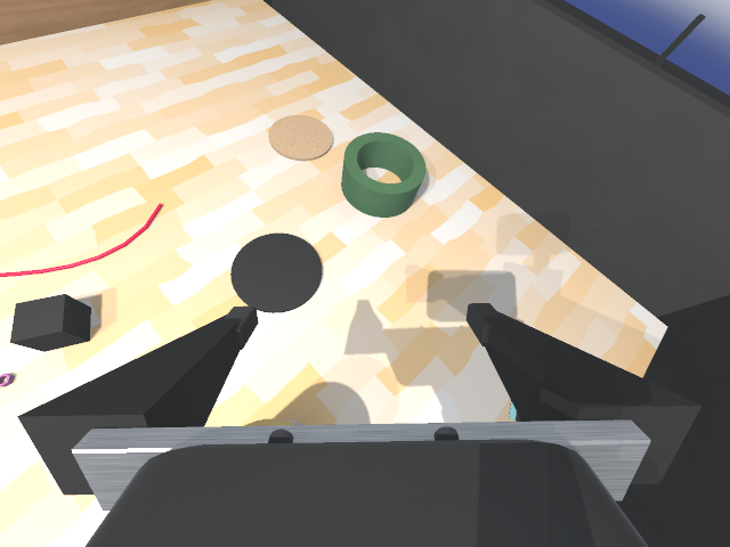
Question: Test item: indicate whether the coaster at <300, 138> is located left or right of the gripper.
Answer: Left

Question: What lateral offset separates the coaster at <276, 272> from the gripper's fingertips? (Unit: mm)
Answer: Left by 98 mm

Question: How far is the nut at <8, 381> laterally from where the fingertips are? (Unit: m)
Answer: Left by 0.309 m

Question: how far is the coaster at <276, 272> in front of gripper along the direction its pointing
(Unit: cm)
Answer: 20.7 cm

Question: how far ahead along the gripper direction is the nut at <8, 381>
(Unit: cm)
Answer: 9.6 cm

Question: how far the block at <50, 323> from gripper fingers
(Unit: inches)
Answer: 11.8 in

